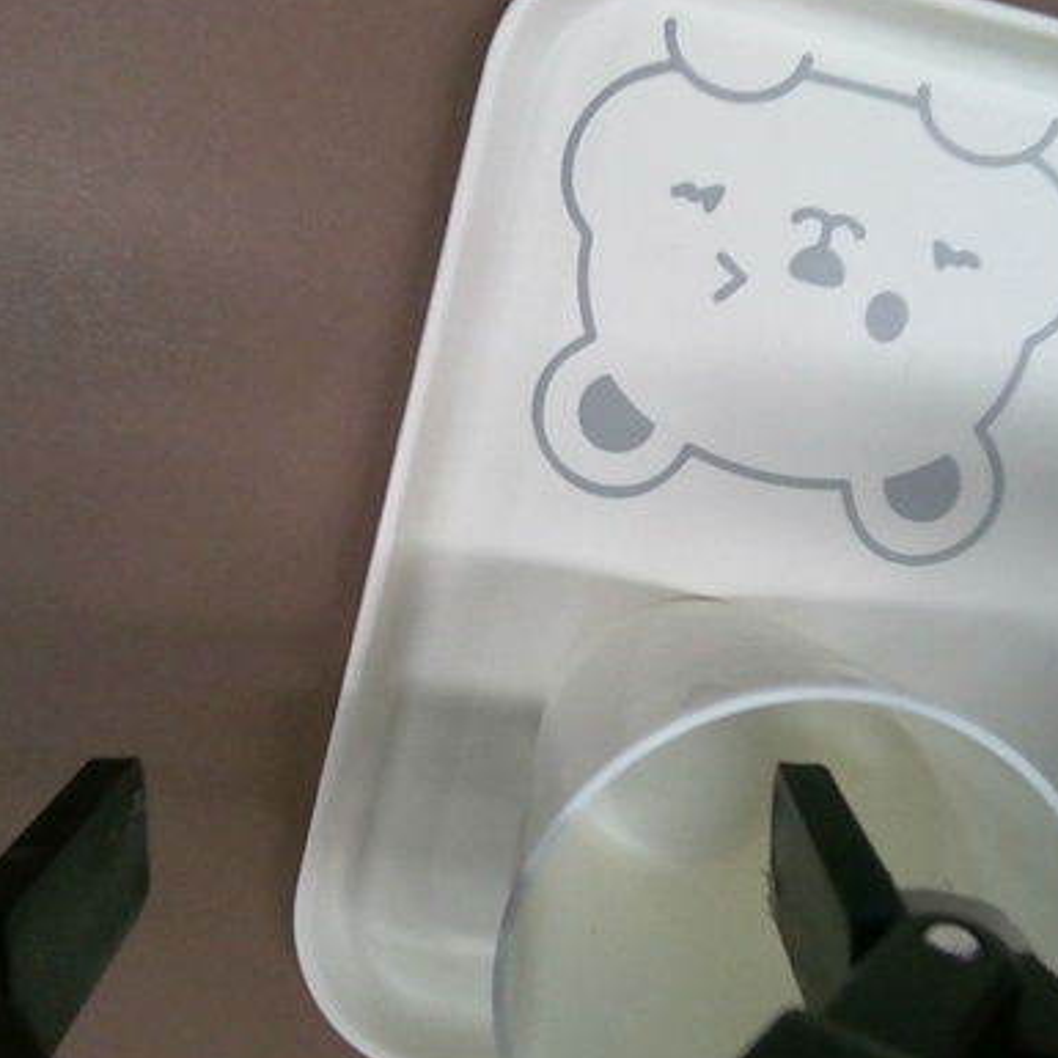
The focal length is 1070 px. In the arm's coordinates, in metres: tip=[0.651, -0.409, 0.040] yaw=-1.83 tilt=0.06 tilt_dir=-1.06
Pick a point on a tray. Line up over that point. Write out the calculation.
Tray: pixel (935, 325)
Going straight down, the gripper lands at: (464, 726)
Offset right in the picture ≈ 0.093 m
Offset up in the picture ≈ 0.076 m
Picture right, in the arm's axes = (cos(yaw), sin(yaw)) = (cos(-1.83), sin(-1.83)) = (-0.256, -0.967)
Picture up, in the arm's axes = (-sin(yaw), cos(yaw)) = (0.967, -0.256)
Move = offset right · picture right + offset up · picture up = 0.093 · (-0.256, -0.967) + 0.076 · (0.967, -0.256) = (0.050, -0.109) m
Target = tip + move = (0.651, -0.409) + (0.050, -0.109) = (0.701, -0.518) m
Distance to move = √(0.050² + (-0.109)²) = 0.120 m
Lined up already (within 0.02 m)? 0.120 ≥ 0.02, so no
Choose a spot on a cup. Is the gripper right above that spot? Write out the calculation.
Cup: pixel (641, 954)
Going straight down, the gripper lands at: (464, 726)
Offset right in the picture ≈ 0.031 m
Offset up in the picture ≈ -0.036 m
Picture right, in the arm's axes = (cos(yaw), sin(yaw)) = (cos(-1.83), sin(-1.83)) = (-0.256, -0.967)
Picture up, in the arm's axes = (-sin(yaw), cos(yaw)) = (0.967, -0.256)
Move = offset right · picture right + offset up · picture up = 0.031 · (-0.256, -0.967) + (-0.036) · (0.967, -0.256) = (-0.043, -0.021) m
Target = tip + move = (0.651, -0.409) + (-0.043, -0.021) = (0.608, -0.430) m
Distance to move = √((-0.043)² + (-0.021)²) = 0.048 m
Lined up (within 0.02 m)? 0.048 ≥ 0.02, so no
